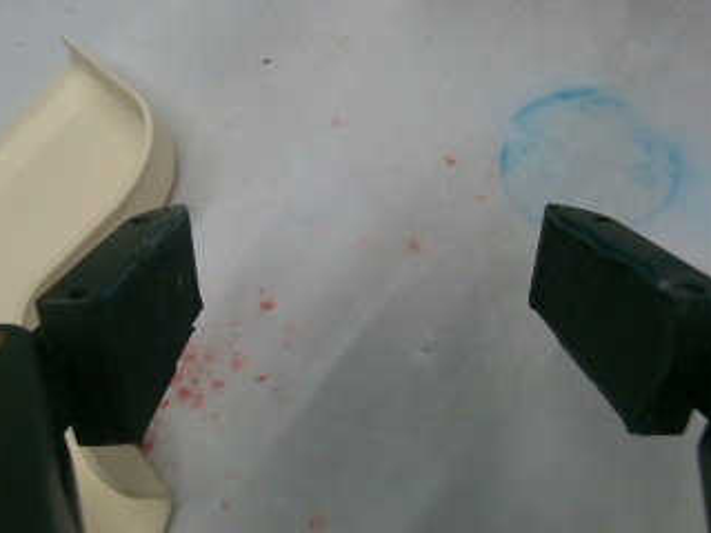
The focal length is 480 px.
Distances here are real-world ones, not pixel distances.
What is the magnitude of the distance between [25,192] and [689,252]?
219mm

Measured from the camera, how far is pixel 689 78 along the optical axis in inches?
5.41

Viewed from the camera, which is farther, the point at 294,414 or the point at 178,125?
the point at 178,125

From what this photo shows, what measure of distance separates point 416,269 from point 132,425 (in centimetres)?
8.2

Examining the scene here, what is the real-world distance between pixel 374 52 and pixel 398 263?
0.267 ft

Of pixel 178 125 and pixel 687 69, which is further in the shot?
pixel 178 125

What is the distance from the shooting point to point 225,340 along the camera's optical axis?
13.9 centimetres

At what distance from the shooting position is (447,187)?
142 millimetres

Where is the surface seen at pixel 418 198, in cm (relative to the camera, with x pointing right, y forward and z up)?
(1.8, 14.2, 2.0)

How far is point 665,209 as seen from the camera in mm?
125

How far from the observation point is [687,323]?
0.225 feet

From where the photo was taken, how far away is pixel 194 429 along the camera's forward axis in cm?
13.0

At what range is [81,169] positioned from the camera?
179mm

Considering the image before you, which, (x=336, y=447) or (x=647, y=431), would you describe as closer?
(x=647, y=431)

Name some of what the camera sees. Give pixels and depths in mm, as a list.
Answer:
- dustpan (3, 243): 173 mm

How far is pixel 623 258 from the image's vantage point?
7.6cm

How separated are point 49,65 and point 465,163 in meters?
0.19

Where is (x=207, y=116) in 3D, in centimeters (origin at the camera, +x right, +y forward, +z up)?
(-5.5, 17.6, 5.5)
